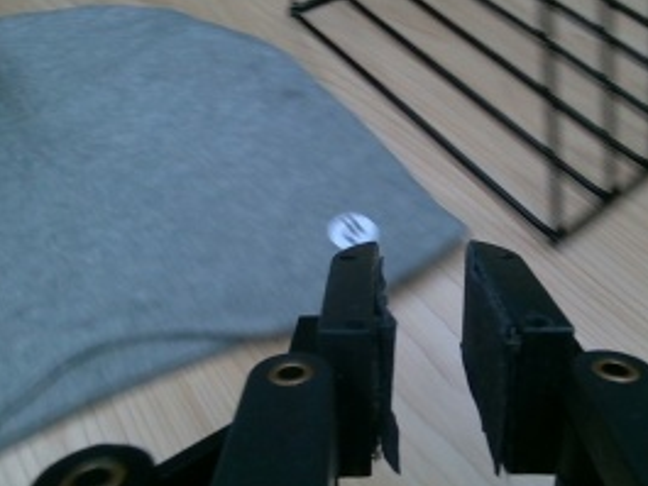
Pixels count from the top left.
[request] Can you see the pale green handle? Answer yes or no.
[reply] no
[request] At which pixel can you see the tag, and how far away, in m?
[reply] (350, 225), 0.209 meters
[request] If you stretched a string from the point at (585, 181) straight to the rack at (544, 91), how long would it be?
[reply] about 0.056 meters
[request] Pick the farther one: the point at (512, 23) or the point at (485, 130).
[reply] the point at (512, 23)
